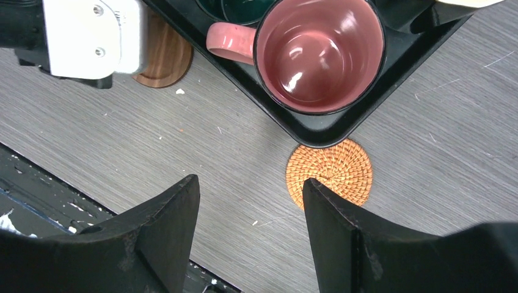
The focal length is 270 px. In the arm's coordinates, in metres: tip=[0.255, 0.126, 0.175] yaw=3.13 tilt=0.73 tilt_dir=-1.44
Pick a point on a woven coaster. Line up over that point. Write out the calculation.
Woven coaster: pixel (330, 173)
Spot straight below the gripper: (270, 144)
Offset right in the picture ~ 0.068 m
Offset up in the picture ~ -0.031 m
Picture right, in the arm's axes = (cos(yaw), sin(yaw)) = (cos(3.13), sin(3.13)) = (-1.000, 0.012)
Picture up, in the arm's axes = (-sin(yaw), cos(yaw)) = (-0.012, -1.000)
Move = offset right * picture right + offset up * picture up = 0.068 * (-1.000, 0.012) + (-0.031) * (-0.012, -1.000) = (-0.068, 0.032) m
New position = tip + move = (0.255, 0.126) + (-0.068, 0.032) = (0.187, 0.158) m
Distance to move = sqrt((-0.068)**2 + 0.032**2) = 0.075 m
Lined up to begin with (within 0.02 m)? 0.075 >= 0.02, so no
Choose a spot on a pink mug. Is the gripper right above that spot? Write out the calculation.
Pink mug: pixel (321, 52)
Spot straight below the gripper: (270, 144)
Offset right in the picture ~ 0.053 m
Offset up in the picture ~ 0.101 m
Picture right, in the arm's axes = (cos(yaw), sin(yaw)) = (cos(3.13), sin(3.13)) = (-1.000, 0.012)
Picture up, in the arm's axes = (-sin(yaw), cos(yaw)) = (-0.012, -1.000)
Move = offset right * picture right + offset up * picture up = 0.053 * (-1.000, 0.012) + 0.101 * (-0.012, -1.000) = (-0.054, -0.100) m
New position = tip + move = (0.255, 0.126) + (-0.054, -0.100) = (0.201, 0.026) m
Distance to move = sqrt((-0.054)**2 + (-0.100)**2) = 0.114 m
Lined up (within 0.02 m)? 0.114 >= 0.02, so no
